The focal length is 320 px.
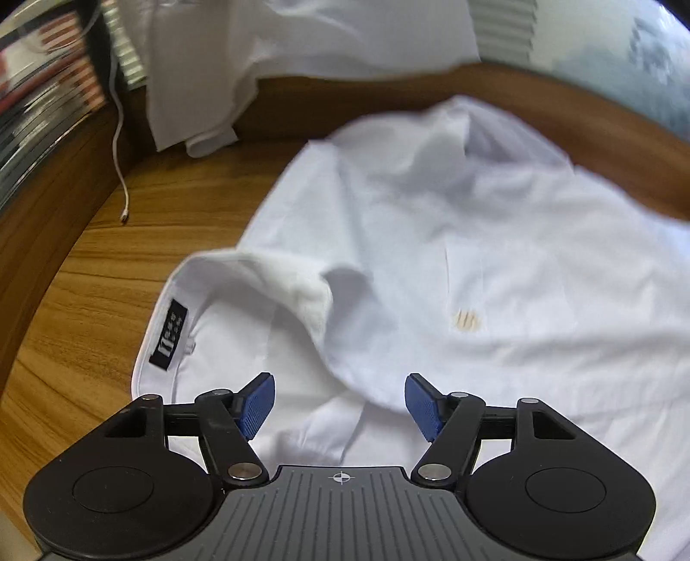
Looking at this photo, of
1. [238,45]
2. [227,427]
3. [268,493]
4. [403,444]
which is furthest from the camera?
[238,45]

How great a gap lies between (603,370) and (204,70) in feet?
1.613

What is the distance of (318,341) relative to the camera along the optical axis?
19.8cm

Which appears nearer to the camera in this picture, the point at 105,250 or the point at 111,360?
the point at 111,360

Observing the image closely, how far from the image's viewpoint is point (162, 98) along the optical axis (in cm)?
29.9

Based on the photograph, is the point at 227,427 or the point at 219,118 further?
the point at 219,118

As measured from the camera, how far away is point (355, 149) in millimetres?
302

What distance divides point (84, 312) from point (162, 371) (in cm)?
16.3

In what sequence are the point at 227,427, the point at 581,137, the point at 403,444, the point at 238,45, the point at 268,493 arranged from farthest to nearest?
the point at 581,137 > the point at 238,45 > the point at 403,444 > the point at 227,427 > the point at 268,493

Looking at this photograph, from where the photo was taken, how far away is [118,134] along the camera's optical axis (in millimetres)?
368

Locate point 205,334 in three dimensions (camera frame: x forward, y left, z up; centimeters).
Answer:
(24.0, 11.2, -3.2)

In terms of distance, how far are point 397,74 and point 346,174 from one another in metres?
0.127

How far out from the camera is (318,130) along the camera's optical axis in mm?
382

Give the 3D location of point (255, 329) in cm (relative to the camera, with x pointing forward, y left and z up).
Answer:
(23.6, 6.7, -2.6)

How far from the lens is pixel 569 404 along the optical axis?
0.607 feet

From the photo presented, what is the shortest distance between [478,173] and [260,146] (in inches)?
11.31

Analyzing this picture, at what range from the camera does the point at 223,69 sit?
27.1cm

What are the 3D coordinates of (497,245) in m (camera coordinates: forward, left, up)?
(0.263, -0.135, 0.044)

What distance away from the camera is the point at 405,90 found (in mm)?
321

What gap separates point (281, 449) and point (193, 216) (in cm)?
27.1

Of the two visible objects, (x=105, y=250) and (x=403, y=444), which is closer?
(x=403, y=444)

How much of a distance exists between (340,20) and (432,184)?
0.186 metres

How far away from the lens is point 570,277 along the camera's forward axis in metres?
0.240
